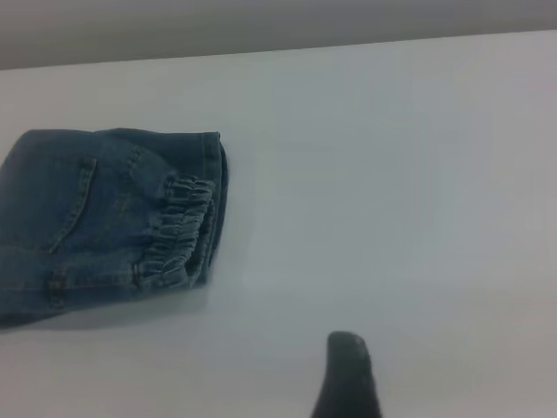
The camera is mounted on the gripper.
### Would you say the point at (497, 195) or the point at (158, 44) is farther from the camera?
The point at (158, 44).

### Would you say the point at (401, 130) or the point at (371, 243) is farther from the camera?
The point at (401, 130).

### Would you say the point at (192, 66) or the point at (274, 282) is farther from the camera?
The point at (192, 66).

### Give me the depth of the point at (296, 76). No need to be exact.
72 cm.

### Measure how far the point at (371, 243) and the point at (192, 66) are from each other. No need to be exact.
38 cm.

